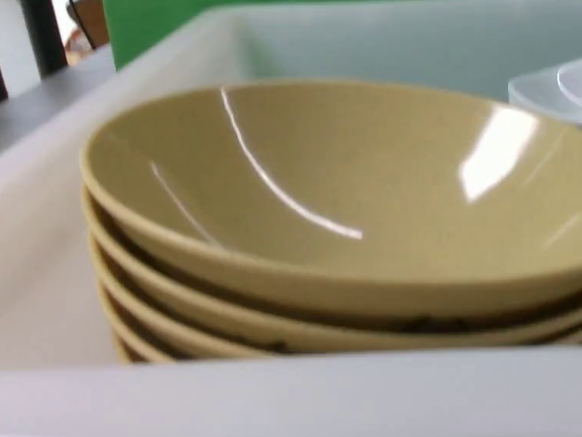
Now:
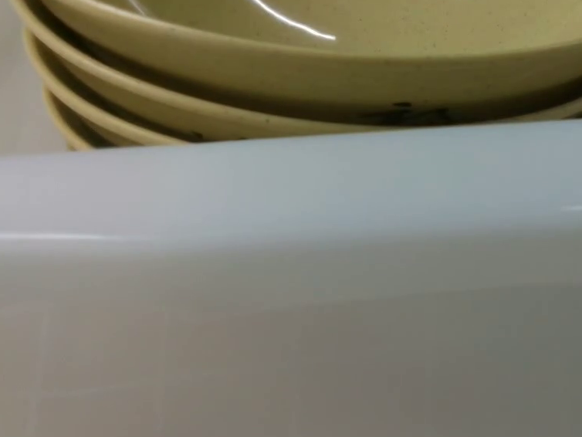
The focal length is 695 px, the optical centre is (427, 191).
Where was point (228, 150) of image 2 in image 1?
[276, 367]
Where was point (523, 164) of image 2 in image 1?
[532, 387]
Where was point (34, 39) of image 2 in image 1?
[99, 247]
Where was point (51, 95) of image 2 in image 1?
[107, 294]
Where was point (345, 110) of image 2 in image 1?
[373, 320]
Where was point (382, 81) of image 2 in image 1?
[407, 297]
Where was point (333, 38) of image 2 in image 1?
[357, 231]
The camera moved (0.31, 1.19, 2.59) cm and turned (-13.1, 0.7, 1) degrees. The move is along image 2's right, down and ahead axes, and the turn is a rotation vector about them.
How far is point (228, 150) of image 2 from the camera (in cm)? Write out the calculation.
In image 1: (276, 367)
Lens distortion: small
With the camera's turn undone = (276, 367) rotated by (13.1, -0.7, -1) degrees = (274, 207)
Disparity in y = 207 - 150 = 57 px
Pixels from centre = 207 - 191 = 16 px
Depth = (focal length * move down - pixels from centre * move ahead) / disparity = (695 * 1.19 - 16 * 2.59) / 57 = (827.05 - 41.44) / 57 = 785.61 / 57 = 13.8 cm
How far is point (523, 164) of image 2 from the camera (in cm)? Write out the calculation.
In image 1: (532, 387)
Lens distortion: small
With the camera's turn undone = (532, 387) rotated by (13.1, -0.7, -1) degrees = (522, 221)
Disparity in y = 221 - 164 = 57 px
Pixels from centre = 221 - 191 = 30 px
Depth = (focal length * move down - pixels from centre * move ahead) / disparity = (695 * 1.19 - 30 * 2.59) / 57 = (827.05 - 77.7) / 57 = 749.35 / 57 = 13.1 cm
